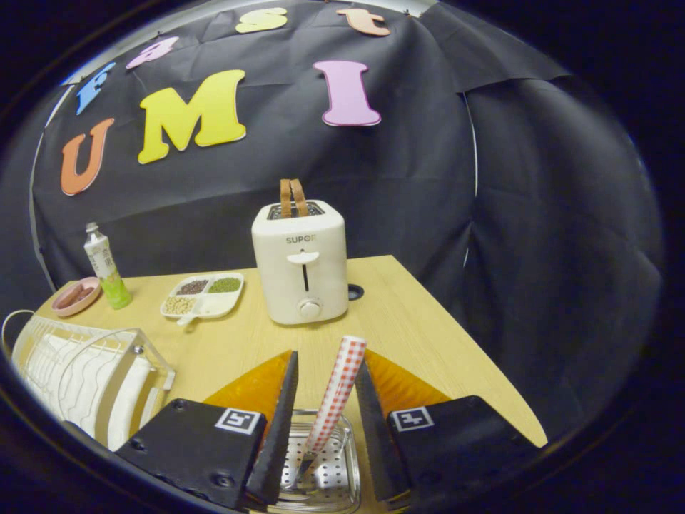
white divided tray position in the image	<203, 295>
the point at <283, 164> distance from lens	529 mm
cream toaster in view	YES
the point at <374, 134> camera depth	542 mm
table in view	YES
